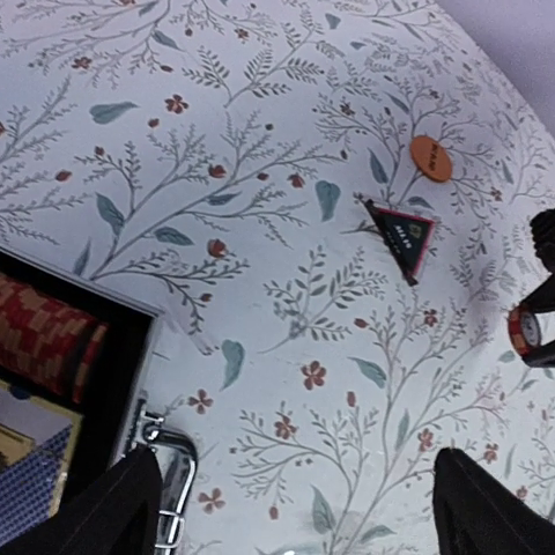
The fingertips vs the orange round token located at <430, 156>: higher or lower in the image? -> Lower
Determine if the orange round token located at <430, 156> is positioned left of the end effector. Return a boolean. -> False
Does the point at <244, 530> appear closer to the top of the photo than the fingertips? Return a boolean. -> False
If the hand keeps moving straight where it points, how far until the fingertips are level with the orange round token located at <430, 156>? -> About 0.283 metres
